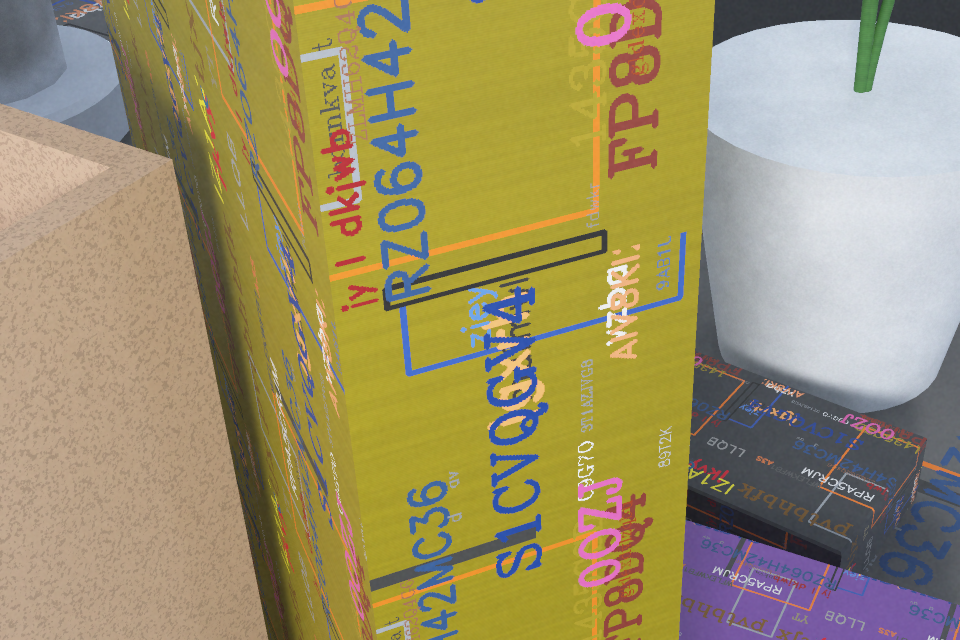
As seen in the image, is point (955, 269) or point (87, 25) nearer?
point (955, 269)

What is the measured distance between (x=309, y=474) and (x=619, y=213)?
0.257ft

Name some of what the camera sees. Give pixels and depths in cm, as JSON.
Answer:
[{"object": "box", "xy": [795, 467], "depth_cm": 44.2}]

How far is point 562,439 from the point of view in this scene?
0.20 meters

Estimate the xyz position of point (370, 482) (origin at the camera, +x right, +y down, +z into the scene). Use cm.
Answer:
(-1.5, 2.2, 18.8)

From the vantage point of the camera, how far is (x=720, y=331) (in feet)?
1.73

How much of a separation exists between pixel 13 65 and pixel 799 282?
0.41 metres

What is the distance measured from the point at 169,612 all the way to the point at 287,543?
0.03 metres

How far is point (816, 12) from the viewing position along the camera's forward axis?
8.754ft

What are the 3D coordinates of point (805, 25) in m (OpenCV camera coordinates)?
(0.125, -0.113, 0.523)

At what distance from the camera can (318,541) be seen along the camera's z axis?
23.9 centimetres

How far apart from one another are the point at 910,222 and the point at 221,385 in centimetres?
23.4

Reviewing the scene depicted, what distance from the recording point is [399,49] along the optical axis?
0.508 ft

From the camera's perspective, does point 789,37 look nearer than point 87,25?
Yes

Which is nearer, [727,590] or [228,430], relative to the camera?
[228,430]

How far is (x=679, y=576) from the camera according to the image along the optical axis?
0.740 ft

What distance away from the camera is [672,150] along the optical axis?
0.582 feet

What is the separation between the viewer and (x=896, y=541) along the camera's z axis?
45.1 centimetres
